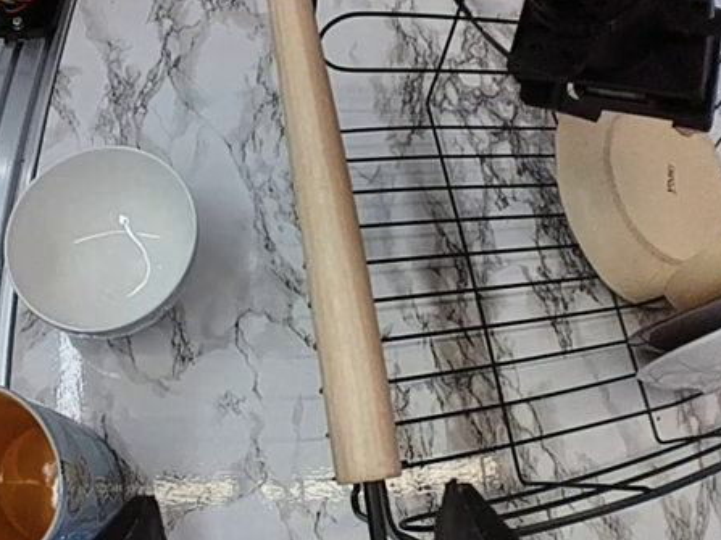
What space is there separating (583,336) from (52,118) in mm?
446

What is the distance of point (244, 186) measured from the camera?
39.1cm

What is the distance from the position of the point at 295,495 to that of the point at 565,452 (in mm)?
186

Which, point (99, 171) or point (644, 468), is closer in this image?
point (99, 171)

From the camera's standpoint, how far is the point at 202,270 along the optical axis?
36.1cm

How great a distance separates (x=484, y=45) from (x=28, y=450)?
1.664ft

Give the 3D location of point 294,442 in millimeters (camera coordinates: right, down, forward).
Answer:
(-39, 106, 329)

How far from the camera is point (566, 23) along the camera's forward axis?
0.208m

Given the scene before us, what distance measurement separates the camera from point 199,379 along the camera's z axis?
0.332 m

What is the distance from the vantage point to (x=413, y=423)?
0.346m

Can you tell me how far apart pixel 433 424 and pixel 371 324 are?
22.0 centimetres

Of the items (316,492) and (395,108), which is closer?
(316,492)

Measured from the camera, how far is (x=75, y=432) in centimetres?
23.8

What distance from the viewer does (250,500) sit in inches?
12.20

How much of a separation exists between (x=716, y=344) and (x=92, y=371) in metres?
0.365

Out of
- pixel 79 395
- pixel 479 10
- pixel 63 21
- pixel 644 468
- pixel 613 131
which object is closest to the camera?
pixel 79 395

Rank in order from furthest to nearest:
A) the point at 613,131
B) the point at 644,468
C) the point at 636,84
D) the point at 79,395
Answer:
the point at 613,131 > the point at 644,468 > the point at 79,395 > the point at 636,84

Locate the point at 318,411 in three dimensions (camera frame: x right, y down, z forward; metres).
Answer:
(-0.025, 0.088, 0.339)

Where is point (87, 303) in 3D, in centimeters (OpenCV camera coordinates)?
(-17.4, 2.3, 32.7)

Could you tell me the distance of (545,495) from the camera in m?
0.344

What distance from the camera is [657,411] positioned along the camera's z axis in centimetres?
38.3

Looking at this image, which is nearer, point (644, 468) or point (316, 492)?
point (316, 492)

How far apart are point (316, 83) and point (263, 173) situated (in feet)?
0.748
